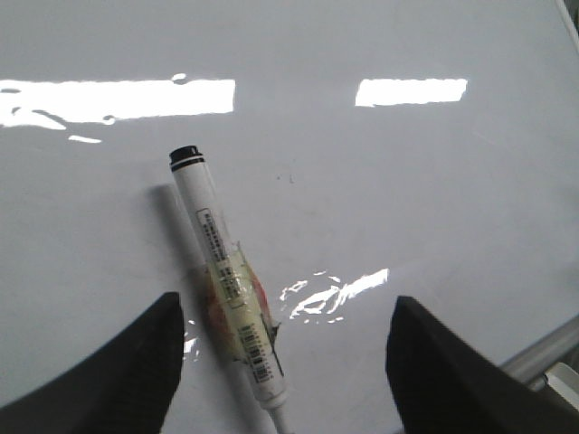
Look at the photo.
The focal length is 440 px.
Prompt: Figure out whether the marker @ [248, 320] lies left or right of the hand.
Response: Left.

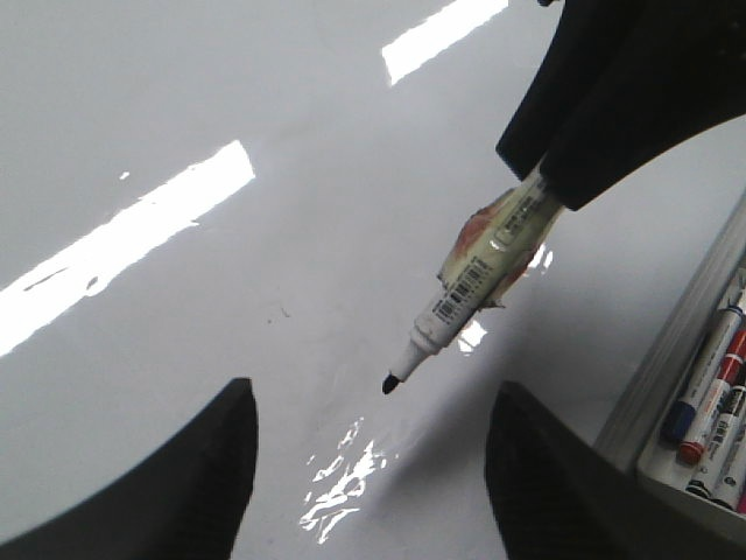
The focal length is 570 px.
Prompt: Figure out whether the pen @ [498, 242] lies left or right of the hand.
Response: Right.

